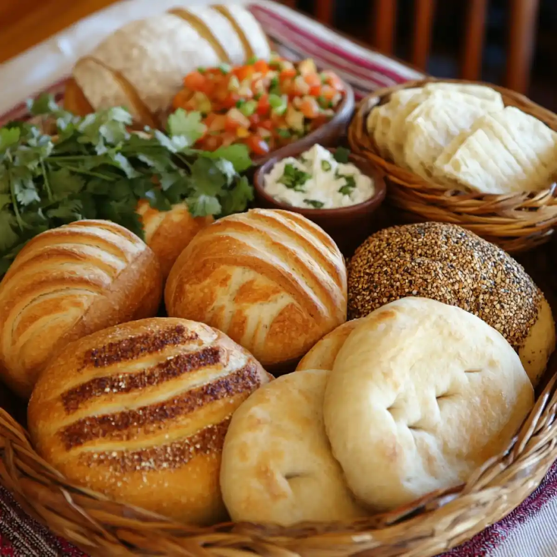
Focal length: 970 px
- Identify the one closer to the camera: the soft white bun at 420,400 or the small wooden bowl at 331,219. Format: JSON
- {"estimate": "soft white bun"}
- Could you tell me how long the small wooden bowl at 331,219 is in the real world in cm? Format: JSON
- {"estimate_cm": 8.0}
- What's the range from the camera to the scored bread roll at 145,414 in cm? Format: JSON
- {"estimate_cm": 46.2}
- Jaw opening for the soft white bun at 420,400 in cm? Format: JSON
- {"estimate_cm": 9.9}
